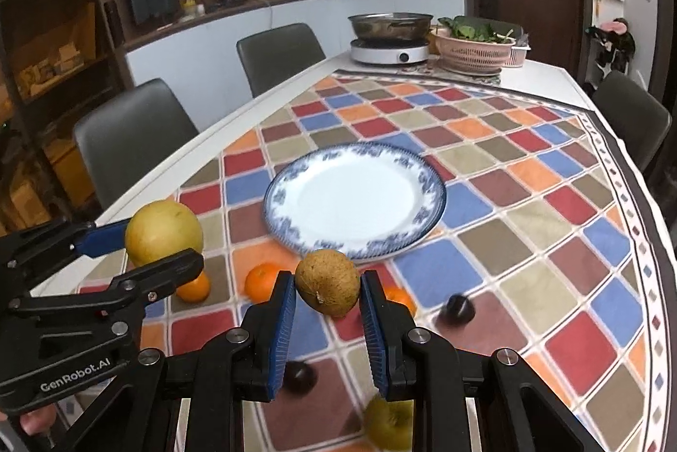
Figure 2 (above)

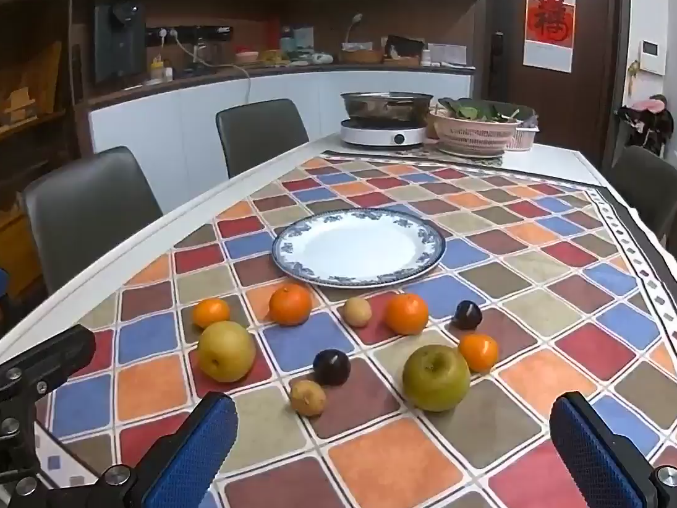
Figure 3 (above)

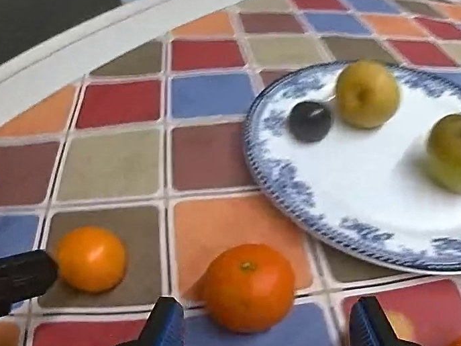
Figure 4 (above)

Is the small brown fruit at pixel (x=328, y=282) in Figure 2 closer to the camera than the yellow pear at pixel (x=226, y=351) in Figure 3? Yes.
